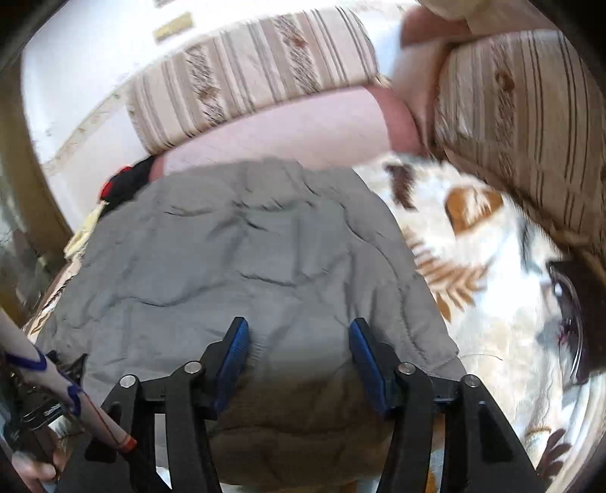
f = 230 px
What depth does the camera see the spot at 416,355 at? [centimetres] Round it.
10 centimetres, roughly.

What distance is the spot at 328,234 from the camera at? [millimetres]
182 millimetres or so.

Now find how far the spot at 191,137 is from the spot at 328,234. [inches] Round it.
Roughly 25 inches.

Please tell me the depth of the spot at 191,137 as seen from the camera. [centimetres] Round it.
The spot at 191,137 sits about 58 centimetres away.

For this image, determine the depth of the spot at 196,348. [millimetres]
Its depth is about 117 millimetres.

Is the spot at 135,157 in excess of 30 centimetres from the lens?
Yes.

